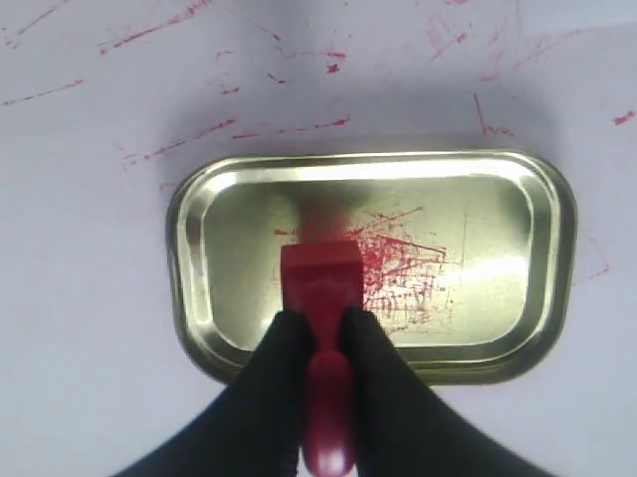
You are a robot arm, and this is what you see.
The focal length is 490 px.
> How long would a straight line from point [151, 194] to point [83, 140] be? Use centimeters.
~2.8 cm
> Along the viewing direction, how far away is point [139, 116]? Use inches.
Estimated at 6.4 in.
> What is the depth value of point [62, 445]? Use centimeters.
Roughly 20.2 cm.
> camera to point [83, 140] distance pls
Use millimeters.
It's about 167 mm away.
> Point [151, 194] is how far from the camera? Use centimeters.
Close to 17.1 cm.
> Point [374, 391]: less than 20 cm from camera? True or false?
true
